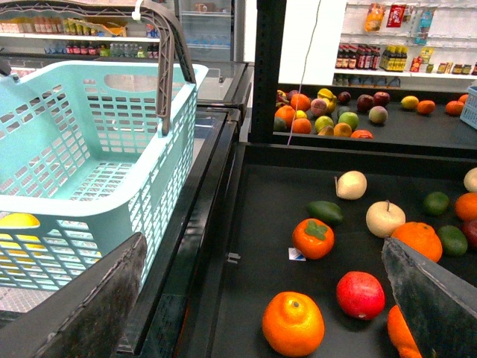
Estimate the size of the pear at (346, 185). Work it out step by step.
Real size ≈ 8.1 cm
Edge pixels: (335, 186), (366, 184)
Size in pixels = √((366 - 335)² + (186 - 184)²) = 31 px
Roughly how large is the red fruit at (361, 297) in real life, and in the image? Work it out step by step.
Real size ≈ 7.8 cm
Edge pixels: (361, 271), (361, 318)
Size in pixels = 318 - 271 = 47 px
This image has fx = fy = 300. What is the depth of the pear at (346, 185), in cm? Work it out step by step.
Distance = focal length · real size / size in pixels = 300 · 8.1 / 31 = 78.4 cm
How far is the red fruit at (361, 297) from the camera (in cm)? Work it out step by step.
Distance = focal length · real size / size in pixels = 300 · 7.8 / 47 = 49.8 cm
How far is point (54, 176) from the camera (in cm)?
50.3
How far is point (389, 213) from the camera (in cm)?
68.1
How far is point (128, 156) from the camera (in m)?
0.604
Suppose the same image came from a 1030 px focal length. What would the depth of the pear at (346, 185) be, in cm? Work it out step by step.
Distance = focal length · real size / size in pixels = 1030 · 8.1 / 31 = 269.1 cm
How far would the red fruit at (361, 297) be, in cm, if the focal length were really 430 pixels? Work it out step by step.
Distance = focal length · real size / size in pixels = 430 · 7.8 / 47 = 71.4 cm
